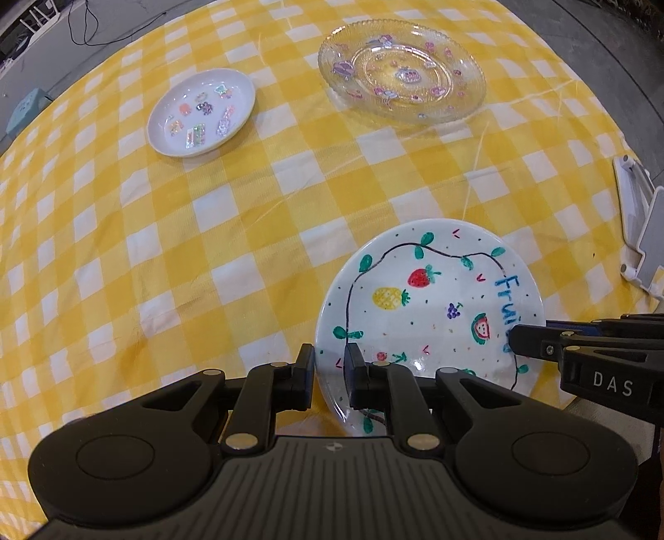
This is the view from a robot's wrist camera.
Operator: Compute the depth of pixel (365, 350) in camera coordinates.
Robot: From the lens, pixel (365, 350) is about 17.0 centimeters away.
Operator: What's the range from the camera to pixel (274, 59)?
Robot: The range from the camera to pixel (274, 59) is 23.9 centimeters.
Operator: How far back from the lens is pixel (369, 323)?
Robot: The estimated depth of pixel (369, 323) from the camera is 17.2 centimeters.
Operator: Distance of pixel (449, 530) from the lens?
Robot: In this image, the depth of pixel (449, 530) is roughly 3.5 centimeters.
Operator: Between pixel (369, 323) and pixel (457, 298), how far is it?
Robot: The 3D distance between pixel (457, 298) and pixel (369, 323) comes to 5.5 centimeters.
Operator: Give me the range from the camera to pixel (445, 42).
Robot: From where the picture was taken, pixel (445, 42) is about 23.4 centimeters away.
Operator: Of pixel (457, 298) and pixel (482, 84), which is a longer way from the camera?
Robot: Given pixel (457, 298) and pixel (482, 84), the farther one from the lens is pixel (482, 84).
